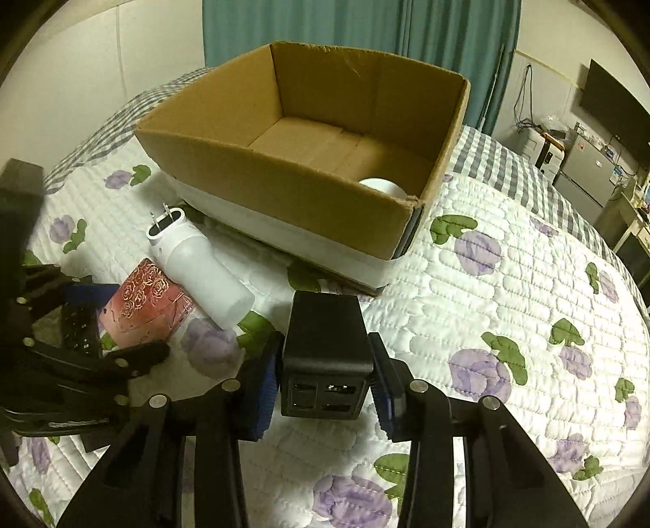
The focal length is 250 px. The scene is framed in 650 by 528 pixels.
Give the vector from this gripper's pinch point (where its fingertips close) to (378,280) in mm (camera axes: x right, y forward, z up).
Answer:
(31, 19, 33)

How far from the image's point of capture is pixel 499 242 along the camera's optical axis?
186 mm

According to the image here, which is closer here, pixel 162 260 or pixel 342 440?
pixel 342 440

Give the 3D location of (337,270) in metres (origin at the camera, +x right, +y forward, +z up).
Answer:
(0.008, 0.160, 0.002)

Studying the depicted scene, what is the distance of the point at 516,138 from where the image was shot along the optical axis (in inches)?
47.33

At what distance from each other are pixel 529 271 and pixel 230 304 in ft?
0.80

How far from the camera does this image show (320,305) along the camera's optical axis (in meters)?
0.13

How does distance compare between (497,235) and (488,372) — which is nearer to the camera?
(488,372)

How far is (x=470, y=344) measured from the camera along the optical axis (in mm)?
143

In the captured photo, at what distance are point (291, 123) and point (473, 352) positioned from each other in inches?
12.00

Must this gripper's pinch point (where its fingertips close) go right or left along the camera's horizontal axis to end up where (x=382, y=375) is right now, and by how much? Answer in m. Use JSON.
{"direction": "right", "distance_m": 0.019}

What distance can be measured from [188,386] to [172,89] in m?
0.54

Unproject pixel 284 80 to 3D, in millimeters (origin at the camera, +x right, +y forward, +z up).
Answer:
(-46, 227, 226)

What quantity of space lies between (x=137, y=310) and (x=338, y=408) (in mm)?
157

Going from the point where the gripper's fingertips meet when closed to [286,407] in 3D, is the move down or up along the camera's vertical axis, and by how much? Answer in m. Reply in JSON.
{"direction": "down", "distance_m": 0.021}

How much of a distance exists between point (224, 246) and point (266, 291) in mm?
57

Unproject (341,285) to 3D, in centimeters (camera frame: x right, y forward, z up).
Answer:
(1.2, 17.9, -0.8)

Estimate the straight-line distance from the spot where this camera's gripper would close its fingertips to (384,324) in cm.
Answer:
4.9

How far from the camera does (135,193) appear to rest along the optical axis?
209 mm

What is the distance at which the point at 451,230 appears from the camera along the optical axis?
196mm

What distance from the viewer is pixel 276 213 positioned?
13.1 cm

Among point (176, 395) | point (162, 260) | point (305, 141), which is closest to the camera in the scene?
point (176, 395)

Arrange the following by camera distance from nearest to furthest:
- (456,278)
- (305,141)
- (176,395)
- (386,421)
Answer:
(386,421) < (176,395) < (456,278) < (305,141)

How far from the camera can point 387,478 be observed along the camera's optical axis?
98 mm

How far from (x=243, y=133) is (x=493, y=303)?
297 millimetres

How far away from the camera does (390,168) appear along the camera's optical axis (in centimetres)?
22.8

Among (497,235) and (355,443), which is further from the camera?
(497,235)
